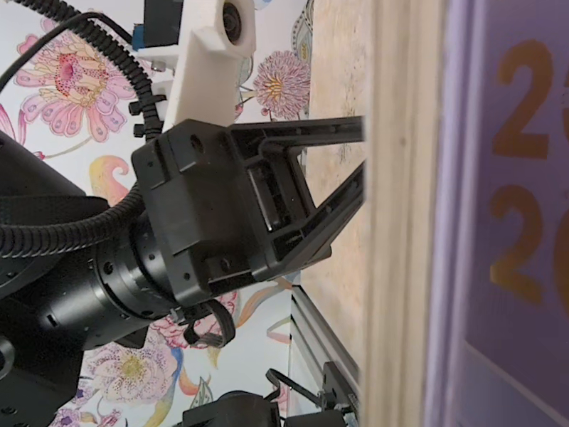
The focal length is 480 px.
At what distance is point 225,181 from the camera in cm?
21.1

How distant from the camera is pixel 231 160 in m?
0.215

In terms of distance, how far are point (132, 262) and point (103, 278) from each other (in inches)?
0.77

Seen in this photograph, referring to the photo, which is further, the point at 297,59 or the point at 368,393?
the point at 297,59

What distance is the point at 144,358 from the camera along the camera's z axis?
73.2cm

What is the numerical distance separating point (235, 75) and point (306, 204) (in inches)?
3.04

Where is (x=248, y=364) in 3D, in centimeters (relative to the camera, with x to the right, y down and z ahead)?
(-4.7, 21.2, 76.1)

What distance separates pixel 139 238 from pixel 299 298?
1.628ft

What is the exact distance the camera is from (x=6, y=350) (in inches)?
10.01

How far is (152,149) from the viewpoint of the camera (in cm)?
20.6

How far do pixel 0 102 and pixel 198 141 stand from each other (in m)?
0.553

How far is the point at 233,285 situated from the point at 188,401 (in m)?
0.598

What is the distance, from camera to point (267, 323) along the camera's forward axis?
0.757 m

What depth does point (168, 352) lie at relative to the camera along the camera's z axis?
0.738 meters

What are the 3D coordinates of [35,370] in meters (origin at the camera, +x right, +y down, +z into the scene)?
(-0.113, 0.069, 0.257)

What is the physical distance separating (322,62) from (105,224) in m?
0.415

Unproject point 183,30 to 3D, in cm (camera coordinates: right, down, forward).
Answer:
(-4.6, -8.2, 24.1)

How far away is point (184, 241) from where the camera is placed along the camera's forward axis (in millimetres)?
196

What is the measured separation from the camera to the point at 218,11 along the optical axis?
0.236 meters
